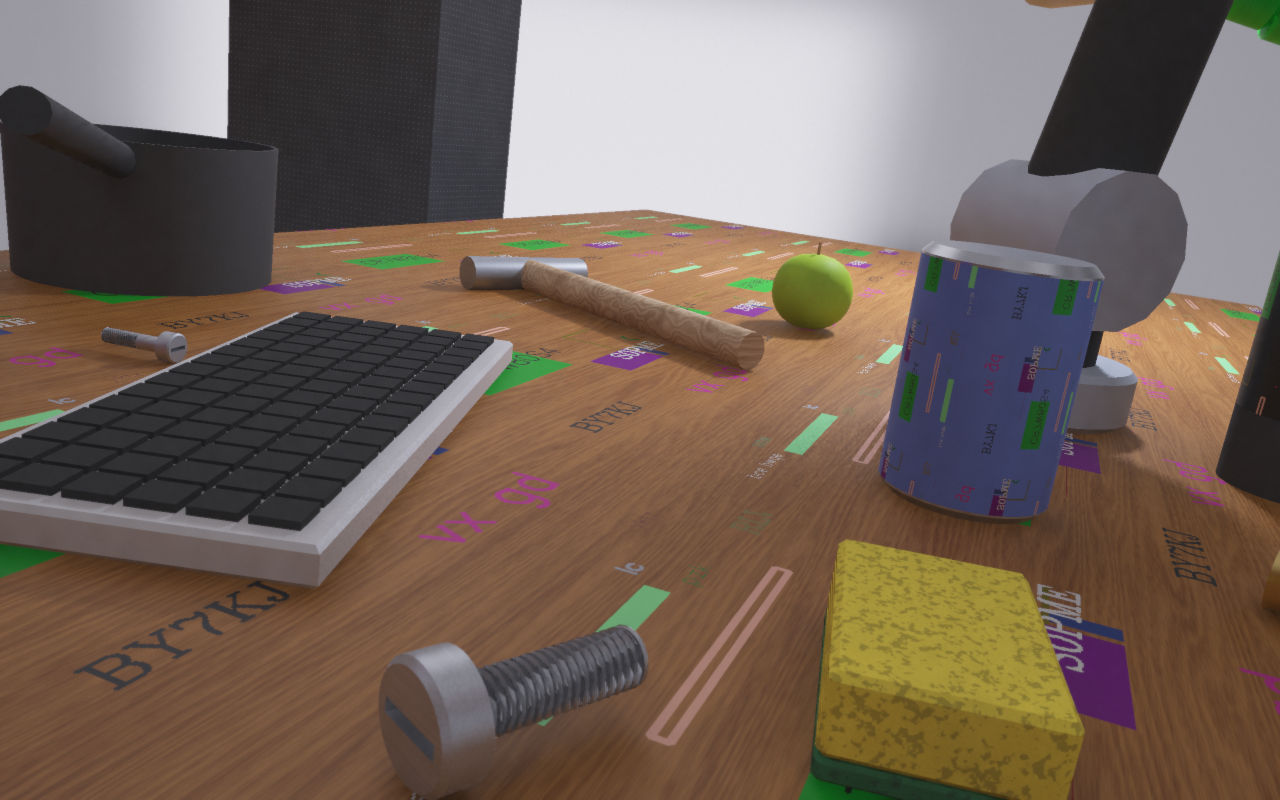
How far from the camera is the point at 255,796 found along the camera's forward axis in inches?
8.03

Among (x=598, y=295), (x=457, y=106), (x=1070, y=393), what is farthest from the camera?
(x=457, y=106)

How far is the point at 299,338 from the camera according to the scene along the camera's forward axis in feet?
1.66

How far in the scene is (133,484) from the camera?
307mm

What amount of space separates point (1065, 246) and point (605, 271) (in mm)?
518

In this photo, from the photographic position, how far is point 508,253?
1.03 metres

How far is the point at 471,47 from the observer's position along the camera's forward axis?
1.80 m

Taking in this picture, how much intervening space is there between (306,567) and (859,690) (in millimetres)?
160

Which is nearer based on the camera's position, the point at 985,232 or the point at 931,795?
the point at 931,795

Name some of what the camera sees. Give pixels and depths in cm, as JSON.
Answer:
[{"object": "can", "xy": [988, 379], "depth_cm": 39.9}, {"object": "bolt", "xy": [517, 692], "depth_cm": 21.8}]

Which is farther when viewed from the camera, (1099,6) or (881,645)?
(1099,6)

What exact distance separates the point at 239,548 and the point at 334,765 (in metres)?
0.09

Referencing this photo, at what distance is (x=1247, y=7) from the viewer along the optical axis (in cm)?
70.5

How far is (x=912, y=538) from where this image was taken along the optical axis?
0.39 meters

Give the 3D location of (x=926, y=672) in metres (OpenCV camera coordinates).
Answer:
(0.066, 0.063, 0.230)

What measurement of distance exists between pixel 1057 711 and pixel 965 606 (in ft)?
0.16

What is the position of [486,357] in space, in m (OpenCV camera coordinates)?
(-0.082, -0.023, 0.530)

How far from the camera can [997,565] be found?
14.73 inches
